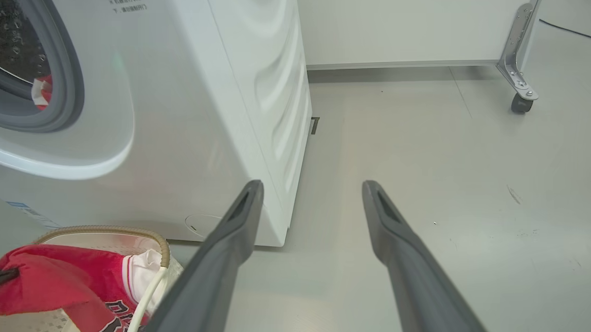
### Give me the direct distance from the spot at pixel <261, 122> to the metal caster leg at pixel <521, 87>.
76.5 cm.

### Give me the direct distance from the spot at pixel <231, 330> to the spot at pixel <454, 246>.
44.3 cm.

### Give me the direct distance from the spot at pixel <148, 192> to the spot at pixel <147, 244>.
10.0 cm.

